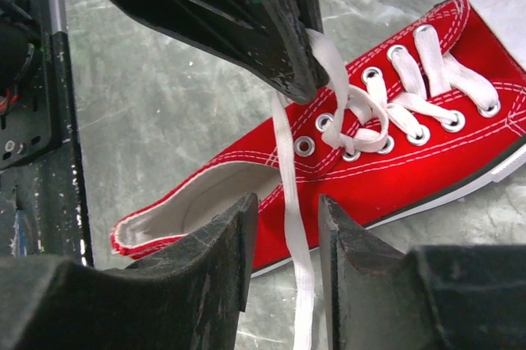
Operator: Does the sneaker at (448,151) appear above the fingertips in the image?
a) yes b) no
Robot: a
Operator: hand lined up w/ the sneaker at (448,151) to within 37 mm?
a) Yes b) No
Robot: b
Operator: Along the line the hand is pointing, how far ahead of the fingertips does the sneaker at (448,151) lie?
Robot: 18 mm
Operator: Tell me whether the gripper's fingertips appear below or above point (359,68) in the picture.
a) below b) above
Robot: a
